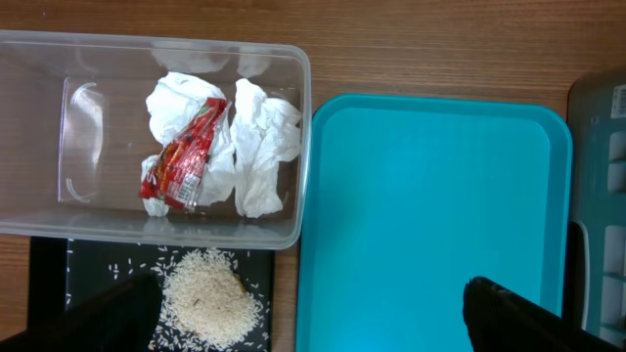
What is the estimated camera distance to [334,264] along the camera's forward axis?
1.246ft

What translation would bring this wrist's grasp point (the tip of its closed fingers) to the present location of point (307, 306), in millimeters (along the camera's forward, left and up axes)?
(283, 7, -121)

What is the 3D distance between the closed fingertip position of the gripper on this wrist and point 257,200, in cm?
27.6

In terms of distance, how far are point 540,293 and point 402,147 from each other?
0.24 m

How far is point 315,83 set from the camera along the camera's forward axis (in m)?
0.38

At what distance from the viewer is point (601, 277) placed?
13.01 inches

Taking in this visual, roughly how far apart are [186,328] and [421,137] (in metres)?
0.36

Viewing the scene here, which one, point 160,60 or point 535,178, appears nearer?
point 160,60

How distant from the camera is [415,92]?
380 millimetres

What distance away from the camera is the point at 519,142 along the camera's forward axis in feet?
1.23

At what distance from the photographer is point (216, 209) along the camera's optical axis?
1.233 ft

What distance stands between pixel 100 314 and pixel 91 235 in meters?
0.28

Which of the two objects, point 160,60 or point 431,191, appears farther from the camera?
point 431,191

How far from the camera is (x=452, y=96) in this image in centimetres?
38.0

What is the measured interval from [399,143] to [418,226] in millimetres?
102

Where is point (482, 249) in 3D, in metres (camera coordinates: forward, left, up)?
(0.377, -0.202, -0.087)

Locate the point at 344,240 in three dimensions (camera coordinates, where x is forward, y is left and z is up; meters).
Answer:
(0.380, -0.037, -0.075)

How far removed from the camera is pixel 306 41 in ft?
1.26

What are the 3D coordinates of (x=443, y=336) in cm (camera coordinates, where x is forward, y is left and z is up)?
(37.9, -15.6, -19.2)

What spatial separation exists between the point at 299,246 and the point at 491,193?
238 mm

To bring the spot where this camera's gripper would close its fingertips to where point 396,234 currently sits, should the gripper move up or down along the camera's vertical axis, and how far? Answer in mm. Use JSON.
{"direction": "down", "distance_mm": 35}

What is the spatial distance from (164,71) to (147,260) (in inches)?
8.82

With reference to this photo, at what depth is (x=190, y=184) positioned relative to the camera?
1.144ft

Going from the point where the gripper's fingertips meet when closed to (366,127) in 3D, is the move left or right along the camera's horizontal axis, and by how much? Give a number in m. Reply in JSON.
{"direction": "right", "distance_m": 0.063}
